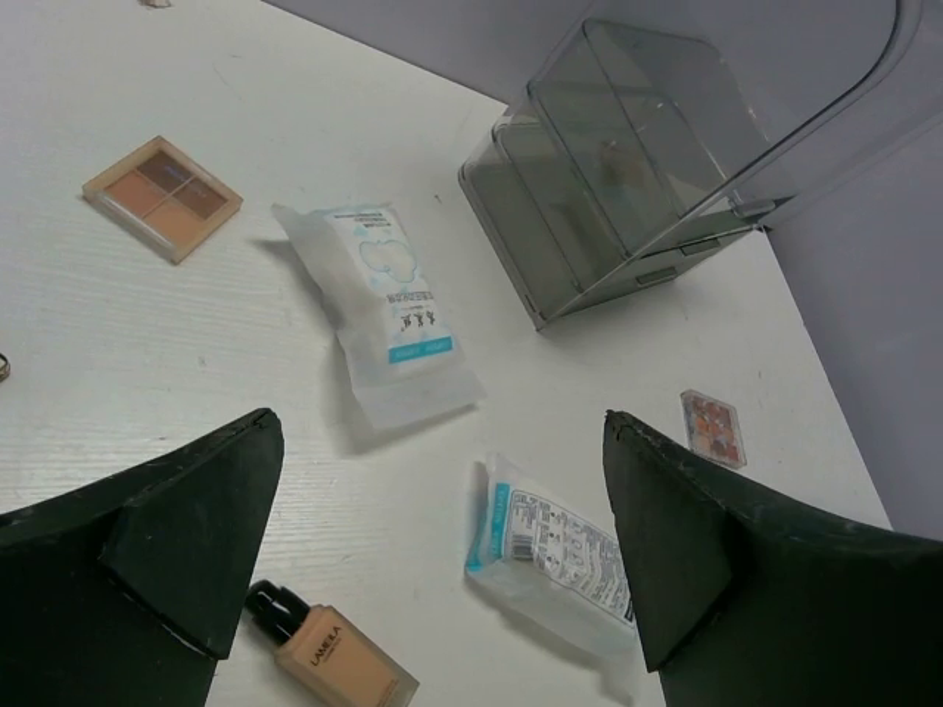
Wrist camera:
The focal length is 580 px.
Quick one: lateral offset from the jaws to the tan foundation bottle near 342,666?
left: 2 inches

the eyeshadow palette near 158,192 less than 6 inches from the end effector fingertips
no

